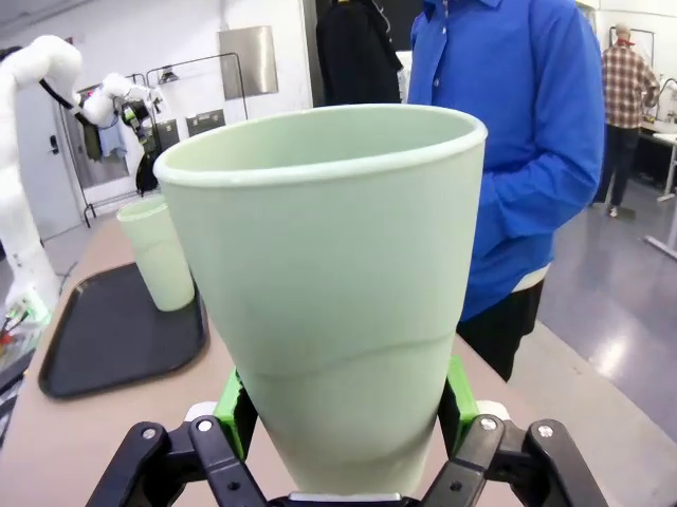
Which of the point at (279, 83) and the point at (286, 141) is the camera farther from?
A: the point at (279, 83)
B: the point at (286, 141)
-> A
Which of the point at (67, 154) and the point at (223, 163) is the camera farther from?
A: the point at (223, 163)
B: the point at (67, 154)
-> B
Which of the point at (463, 482) and the point at (169, 275) is the camera farther from?
A: the point at (463, 482)
B: the point at (169, 275)
-> B
Report the depth value at the point at (581, 409).
A: 38.5 cm
B: 126.1 cm
C: 21.3 cm
D: 69.7 cm
-> B
what's the real distance the point at (223, 163) to the point at (581, 409)
A: 85.7 cm
B: 163.9 cm
-> B
Let me check the distance from the point at (67, 154) to the point at (169, 275).
A: 399.1 cm
B: 1553.8 cm
C: 627.9 cm
D: 987.7 cm
-> A
